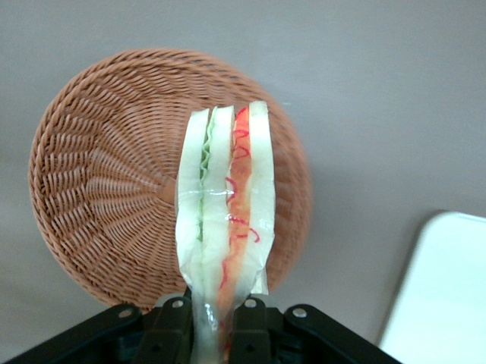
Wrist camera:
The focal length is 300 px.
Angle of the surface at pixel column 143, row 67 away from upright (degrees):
27
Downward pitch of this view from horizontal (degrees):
78
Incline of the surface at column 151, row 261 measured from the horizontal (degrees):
6
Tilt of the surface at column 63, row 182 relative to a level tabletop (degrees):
60
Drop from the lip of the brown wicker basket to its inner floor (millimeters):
47
